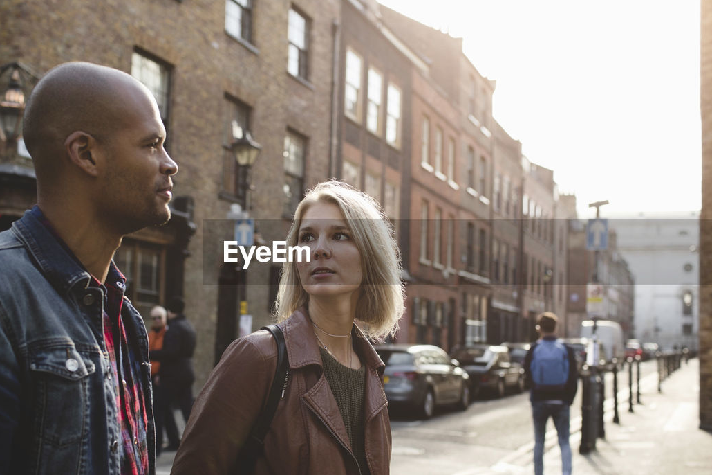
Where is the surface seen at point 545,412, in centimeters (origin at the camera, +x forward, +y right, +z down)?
(910, 217, 199)

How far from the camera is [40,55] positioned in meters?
12.5

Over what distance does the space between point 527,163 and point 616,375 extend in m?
35.1

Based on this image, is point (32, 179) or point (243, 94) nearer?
point (32, 179)

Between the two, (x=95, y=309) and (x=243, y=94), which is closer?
(x=95, y=309)

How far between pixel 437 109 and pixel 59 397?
32458mm

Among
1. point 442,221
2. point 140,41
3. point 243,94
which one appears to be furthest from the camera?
point 442,221

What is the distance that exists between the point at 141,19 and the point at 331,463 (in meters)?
14.0

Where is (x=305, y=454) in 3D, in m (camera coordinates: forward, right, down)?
(2.34, -0.15, 0.64)

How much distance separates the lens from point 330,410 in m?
2.41

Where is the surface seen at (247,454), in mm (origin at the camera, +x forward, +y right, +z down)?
(2319, -320, 638)

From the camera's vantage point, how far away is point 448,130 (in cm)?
3477

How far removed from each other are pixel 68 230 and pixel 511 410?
60.2 feet

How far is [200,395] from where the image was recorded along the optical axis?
7.82ft

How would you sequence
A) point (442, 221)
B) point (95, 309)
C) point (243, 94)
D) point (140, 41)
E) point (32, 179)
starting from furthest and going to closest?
point (442, 221), point (243, 94), point (140, 41), point (32, 179), point (95, 309)

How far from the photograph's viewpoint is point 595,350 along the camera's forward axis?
14396 mm

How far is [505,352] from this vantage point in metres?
24.2

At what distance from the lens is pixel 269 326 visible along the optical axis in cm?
257

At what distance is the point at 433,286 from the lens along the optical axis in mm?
31608

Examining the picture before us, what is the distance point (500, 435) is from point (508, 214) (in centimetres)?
3122

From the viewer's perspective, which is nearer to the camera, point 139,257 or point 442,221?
point 139,257

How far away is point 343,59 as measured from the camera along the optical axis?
23.9 m

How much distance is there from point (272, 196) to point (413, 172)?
11.6 meters
